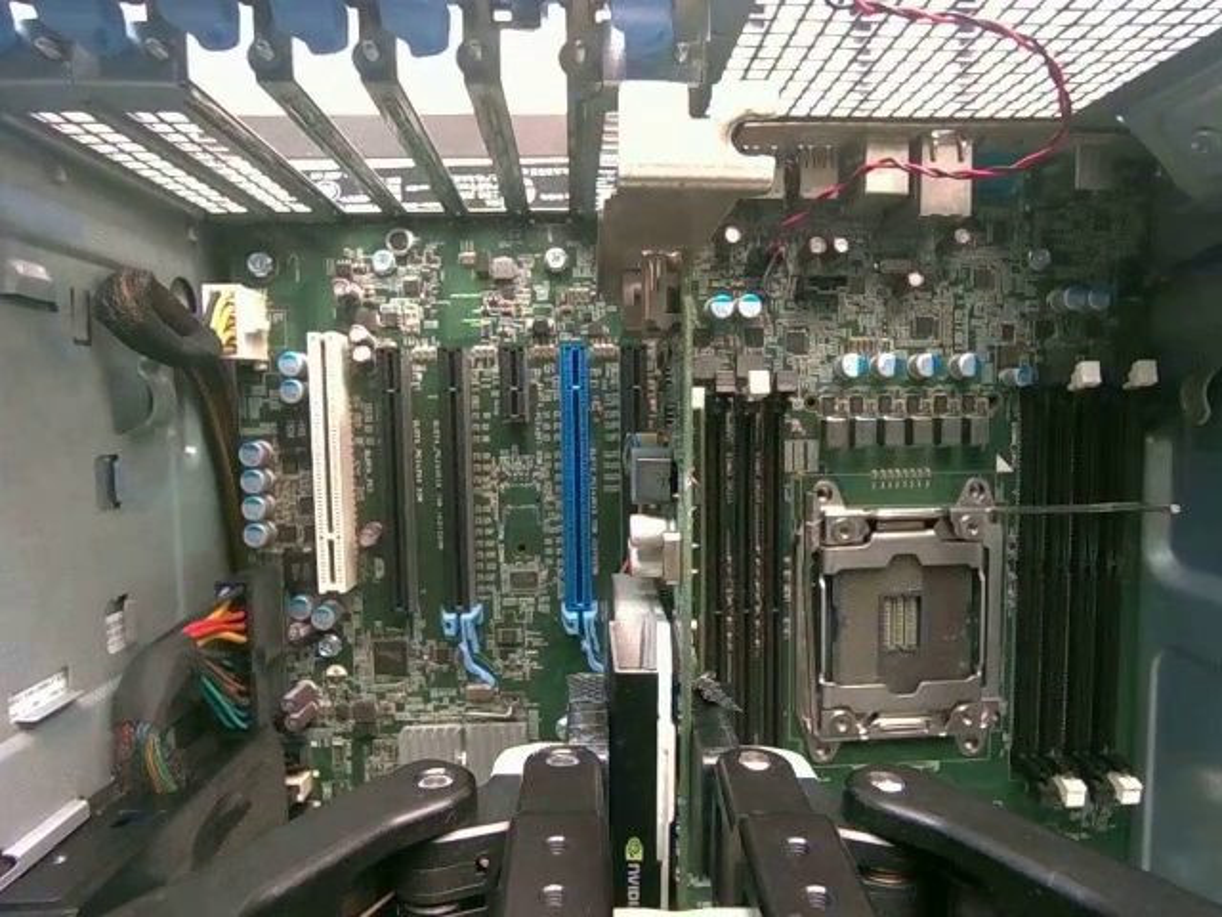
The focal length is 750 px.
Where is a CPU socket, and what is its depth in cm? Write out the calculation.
Position in the image: (898, 648)
Opposite edges: (898, 509), (898, 738)
Size in the image = 738 - 509 = 229 px
Real size ≈ 8.3 cm
Depth = focal length · real size / size in the image = 750 · 8.3 / 229 = 27.2 cm
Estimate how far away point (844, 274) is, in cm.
26.0
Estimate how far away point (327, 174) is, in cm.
20.9
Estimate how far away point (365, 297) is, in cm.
25.5
